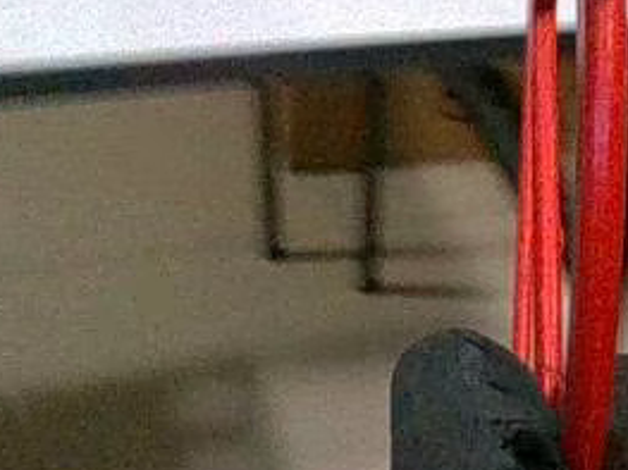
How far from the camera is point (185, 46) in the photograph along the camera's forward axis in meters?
0.375

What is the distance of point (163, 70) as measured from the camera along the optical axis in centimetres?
37.3

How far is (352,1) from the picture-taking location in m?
0.410

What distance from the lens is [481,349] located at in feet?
0.272

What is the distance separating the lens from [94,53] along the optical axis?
1.215 feet
